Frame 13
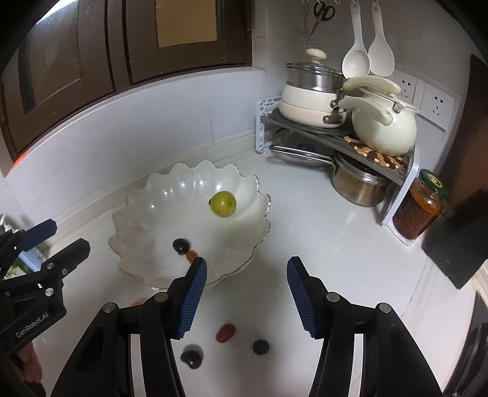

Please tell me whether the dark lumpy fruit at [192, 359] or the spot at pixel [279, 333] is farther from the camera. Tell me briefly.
The spot at pixel [279, 333], it's more distant.

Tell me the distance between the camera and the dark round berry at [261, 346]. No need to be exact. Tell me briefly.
I'd say 8 inches.

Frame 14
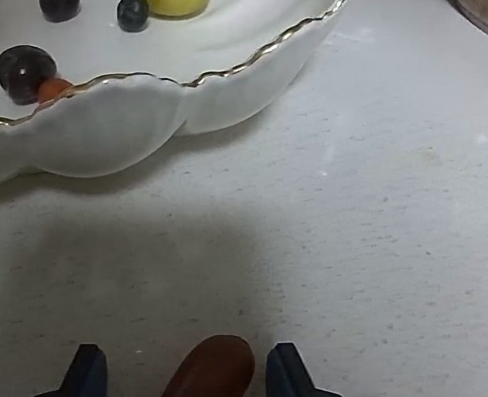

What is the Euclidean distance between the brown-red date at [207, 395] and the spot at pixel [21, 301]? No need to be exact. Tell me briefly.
Around 3 inches, point to point.

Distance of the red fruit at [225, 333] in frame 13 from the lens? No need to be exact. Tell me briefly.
8 inches from the camera.

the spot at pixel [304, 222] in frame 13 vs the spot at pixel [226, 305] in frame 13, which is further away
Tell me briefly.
The spot at pixel [304, 222] in frame 13 sits farther back.

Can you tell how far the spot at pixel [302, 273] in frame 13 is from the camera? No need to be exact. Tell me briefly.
Roughly 4 inches.

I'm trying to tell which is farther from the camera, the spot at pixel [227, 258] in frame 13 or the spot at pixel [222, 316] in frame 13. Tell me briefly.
The spot at pixel [227, 258] in frame 13, I'd say.

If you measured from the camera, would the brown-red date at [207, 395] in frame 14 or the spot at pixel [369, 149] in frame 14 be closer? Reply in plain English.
The brown-red date at [207, 395] in frame 14, by the look of it.

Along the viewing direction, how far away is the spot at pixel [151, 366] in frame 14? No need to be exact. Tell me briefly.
Its depth is about 5 inches.

